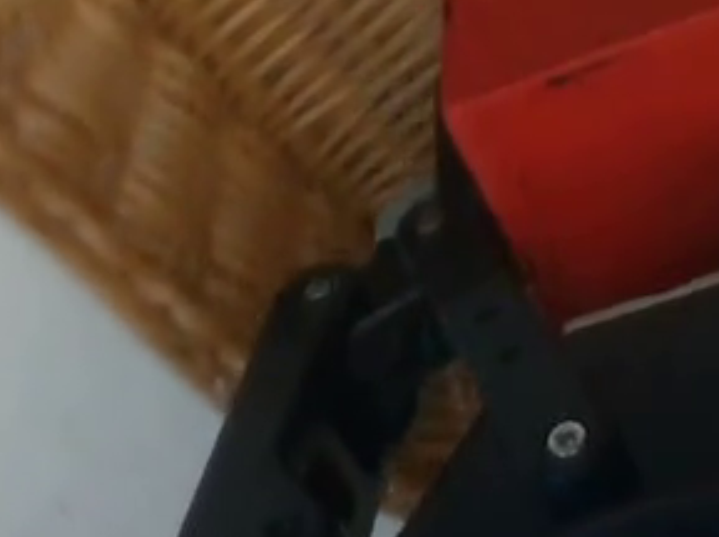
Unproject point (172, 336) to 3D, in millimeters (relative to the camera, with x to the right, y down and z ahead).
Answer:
(-37, 14, 306)

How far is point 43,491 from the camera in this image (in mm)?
406

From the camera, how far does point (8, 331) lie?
38.0cm

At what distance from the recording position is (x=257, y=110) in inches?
13.28

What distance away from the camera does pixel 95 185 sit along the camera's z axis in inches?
11.83

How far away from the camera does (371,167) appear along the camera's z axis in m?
0.345

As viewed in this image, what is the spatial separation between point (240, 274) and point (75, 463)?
0.351 feet

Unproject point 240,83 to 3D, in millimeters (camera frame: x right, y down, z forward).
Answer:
(-26, -41, 334)

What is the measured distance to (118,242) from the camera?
29.9 cm

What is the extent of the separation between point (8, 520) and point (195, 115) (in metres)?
0.143

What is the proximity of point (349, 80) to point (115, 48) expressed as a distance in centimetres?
5.1

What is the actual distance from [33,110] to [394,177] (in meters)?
0.086

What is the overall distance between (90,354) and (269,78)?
0.094m

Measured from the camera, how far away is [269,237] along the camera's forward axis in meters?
0.331

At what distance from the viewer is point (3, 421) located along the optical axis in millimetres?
394

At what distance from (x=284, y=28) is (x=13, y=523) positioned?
0.538 ft

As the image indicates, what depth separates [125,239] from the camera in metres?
0.301

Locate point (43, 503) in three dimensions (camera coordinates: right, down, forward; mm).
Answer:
(-83, 62, 408)
